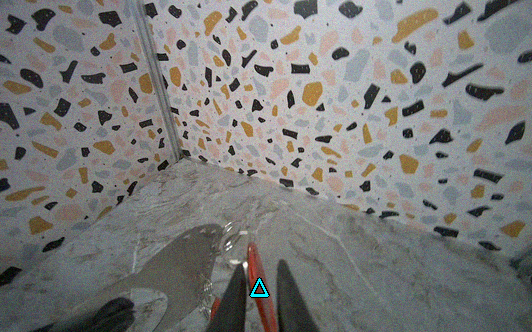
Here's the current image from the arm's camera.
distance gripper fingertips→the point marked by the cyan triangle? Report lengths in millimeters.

Distance is 13 millimeters.

